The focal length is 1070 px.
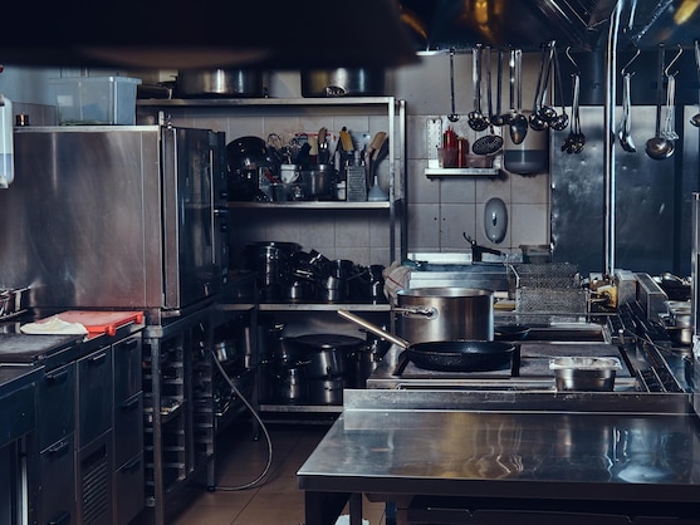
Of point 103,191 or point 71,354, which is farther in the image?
point 103,191

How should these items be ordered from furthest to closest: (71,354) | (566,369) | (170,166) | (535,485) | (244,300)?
(244,300), (170,166), (71,354), (566,369), (535,485)

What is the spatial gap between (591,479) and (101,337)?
217cm

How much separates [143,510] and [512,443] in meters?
2.52

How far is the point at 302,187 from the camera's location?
570 centimetres

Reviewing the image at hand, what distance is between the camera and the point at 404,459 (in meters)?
2.22

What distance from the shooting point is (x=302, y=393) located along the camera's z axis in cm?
577

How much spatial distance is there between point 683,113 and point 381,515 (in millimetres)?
2770

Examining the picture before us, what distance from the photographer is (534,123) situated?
4746 millimetres

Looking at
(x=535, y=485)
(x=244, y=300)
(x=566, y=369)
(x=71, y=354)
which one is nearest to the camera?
(x=535, y=485)

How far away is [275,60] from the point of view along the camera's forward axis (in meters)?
0.70

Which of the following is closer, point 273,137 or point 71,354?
point 71,354

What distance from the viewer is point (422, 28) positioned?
3816 mm

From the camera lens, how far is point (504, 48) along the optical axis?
474 cm

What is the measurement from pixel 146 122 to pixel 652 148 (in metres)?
2.73

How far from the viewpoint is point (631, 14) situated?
3.97 metres

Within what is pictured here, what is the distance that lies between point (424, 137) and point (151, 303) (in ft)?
7.98

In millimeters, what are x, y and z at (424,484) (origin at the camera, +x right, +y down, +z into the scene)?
(144, 431, 2077)

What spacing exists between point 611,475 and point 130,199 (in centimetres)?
264

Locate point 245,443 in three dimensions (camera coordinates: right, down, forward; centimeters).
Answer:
(-55, 96, 565)

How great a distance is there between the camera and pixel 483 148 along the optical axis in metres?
5.65

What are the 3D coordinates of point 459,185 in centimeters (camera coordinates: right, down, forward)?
(63, -45, 617)

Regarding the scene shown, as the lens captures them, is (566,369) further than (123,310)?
No
